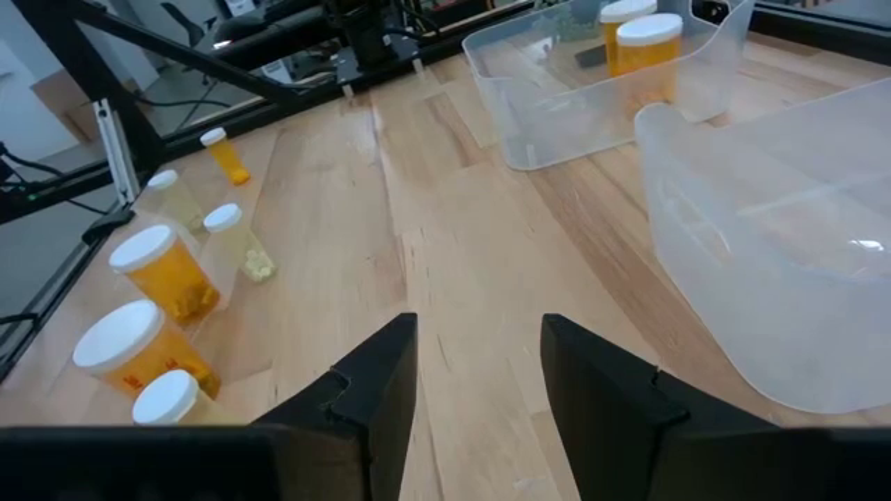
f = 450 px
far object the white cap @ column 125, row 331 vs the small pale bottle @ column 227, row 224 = small pale bottle
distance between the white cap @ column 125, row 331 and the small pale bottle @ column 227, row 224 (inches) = 4
